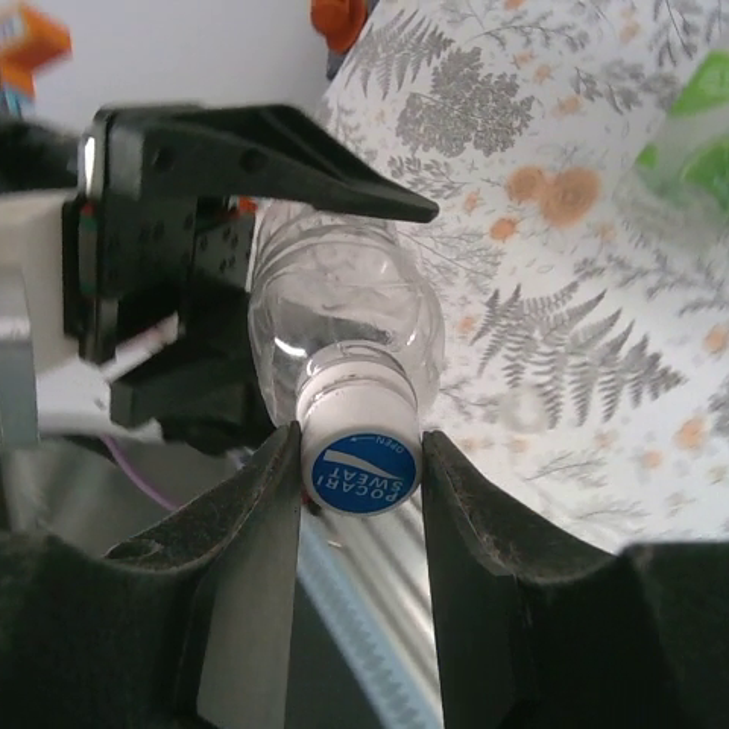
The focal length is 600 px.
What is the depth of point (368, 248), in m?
0.193
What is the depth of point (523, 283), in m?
0.452
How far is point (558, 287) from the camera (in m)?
0.431
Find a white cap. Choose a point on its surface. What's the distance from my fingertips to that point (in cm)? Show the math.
Where the fingertips would meet: pixel (363, 439), depth ≈ 14.9 cm
White cap: pixel (356, 406), depth ≈ 13.8 cm
Ahead = object depth − fingertip depth = 13.8 − 14.9 = -1.1 cm
Right of the fingertips ≈ -0.2 cm
Down from the fingertips ≈ -0.9 cm
Distance = √(ahead² + right² + down²) = √((-1.1)² + (-0.2)² + (-0.9)²) = 1.4 cm
